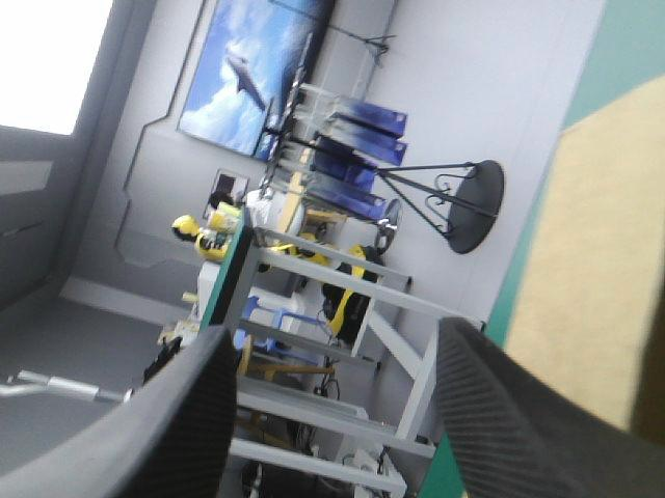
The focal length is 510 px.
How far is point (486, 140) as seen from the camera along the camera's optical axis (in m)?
2.254

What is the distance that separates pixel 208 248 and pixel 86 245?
236.4 centimetres

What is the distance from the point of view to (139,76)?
4717 millimetres

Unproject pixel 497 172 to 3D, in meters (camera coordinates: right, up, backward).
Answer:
(0.661, 0.199, -2.020)

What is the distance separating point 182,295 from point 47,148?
1.694 m

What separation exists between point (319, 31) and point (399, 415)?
3736 mm

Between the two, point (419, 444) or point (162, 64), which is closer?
point (419, 444)

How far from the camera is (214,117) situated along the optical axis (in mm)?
4791

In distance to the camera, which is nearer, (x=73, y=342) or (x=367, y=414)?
(x=367, y=414)

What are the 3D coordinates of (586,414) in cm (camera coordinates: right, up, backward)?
(3.8, -2.8, -7.7)

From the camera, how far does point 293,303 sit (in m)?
4.307

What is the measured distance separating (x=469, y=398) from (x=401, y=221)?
3.004 meters

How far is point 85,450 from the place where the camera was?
0.070m

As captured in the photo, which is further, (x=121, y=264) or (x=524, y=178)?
(x=121, y=264)

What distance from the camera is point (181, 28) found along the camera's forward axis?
474.4 centimetres

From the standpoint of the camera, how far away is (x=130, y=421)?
0.078 metres

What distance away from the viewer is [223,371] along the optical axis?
0.355 feet

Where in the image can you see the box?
(603,260)
